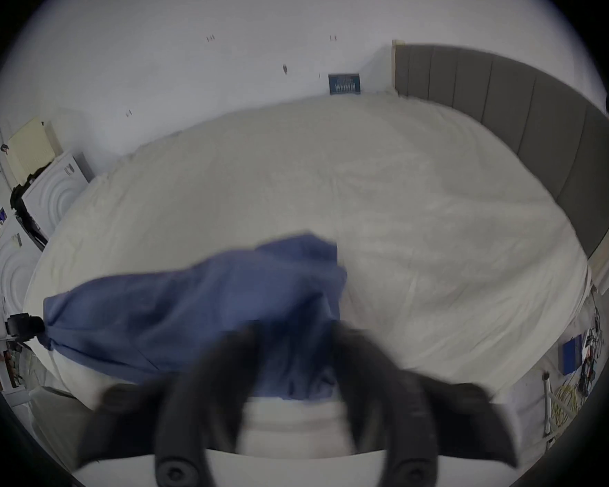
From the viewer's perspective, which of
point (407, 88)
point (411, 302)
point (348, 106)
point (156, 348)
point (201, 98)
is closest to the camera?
point (156, 348)

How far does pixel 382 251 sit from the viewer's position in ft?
0.68

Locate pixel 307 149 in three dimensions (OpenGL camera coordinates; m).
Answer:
(0.007, 0.190, -0.367)

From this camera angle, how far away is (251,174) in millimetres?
333

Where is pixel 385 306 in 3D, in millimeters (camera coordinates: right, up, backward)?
(77, -60, -171)

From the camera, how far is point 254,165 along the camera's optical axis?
0.35 m

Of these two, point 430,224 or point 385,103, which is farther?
point 385,103

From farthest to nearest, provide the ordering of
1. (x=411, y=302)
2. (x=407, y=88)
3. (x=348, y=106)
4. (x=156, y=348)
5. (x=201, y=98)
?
1. (x=201, y=98)
2. (x=407, y=88)
3. (x=348, y=106)
4. (x=411, y=302)
5. (x=156, y=348)

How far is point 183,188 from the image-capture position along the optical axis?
344 mm

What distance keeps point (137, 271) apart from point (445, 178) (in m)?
0.52

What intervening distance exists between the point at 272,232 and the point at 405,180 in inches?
8.62

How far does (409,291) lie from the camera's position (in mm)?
175

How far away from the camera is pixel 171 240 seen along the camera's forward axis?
0.832ft

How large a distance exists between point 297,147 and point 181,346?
0.39 meters

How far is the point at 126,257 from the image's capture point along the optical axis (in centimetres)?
24.4

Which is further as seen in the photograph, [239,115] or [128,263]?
[239,115]

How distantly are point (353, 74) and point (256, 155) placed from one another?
35.87 inches

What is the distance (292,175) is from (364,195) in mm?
124

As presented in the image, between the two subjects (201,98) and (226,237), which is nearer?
(226,237)

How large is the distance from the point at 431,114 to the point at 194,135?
0.91 m

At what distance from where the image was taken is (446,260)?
18.4 centimetres

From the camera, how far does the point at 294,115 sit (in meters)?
0.56

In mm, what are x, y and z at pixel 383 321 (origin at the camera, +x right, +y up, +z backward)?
(73, -72, -163)
